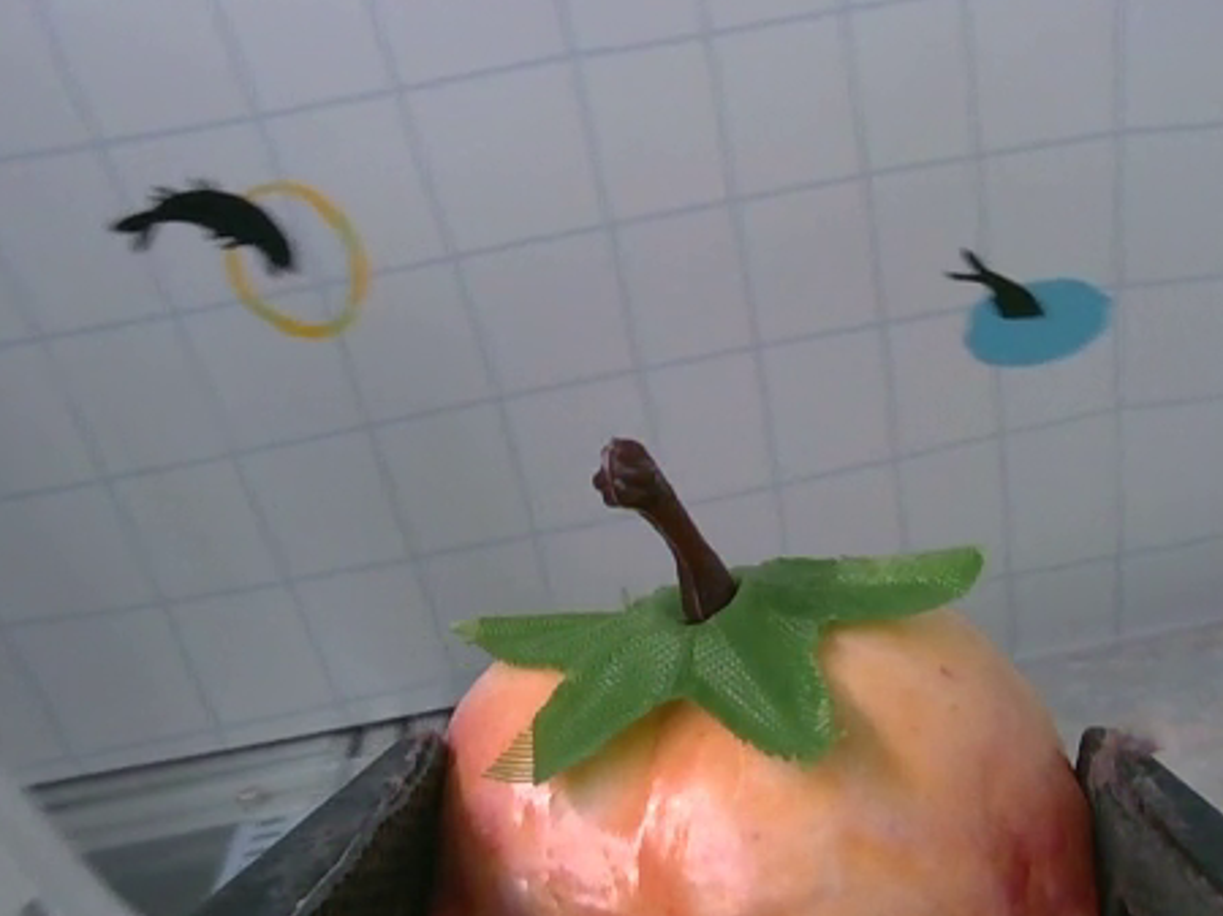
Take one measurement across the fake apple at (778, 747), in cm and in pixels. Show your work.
Real size ≈ 5.0 cm
Endpoints: (452, 747), (1061, 747)
Apparent size = 1061 − 452 = 609 px
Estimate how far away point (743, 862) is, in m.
0.072
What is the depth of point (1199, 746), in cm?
55.0
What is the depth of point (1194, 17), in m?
0.534
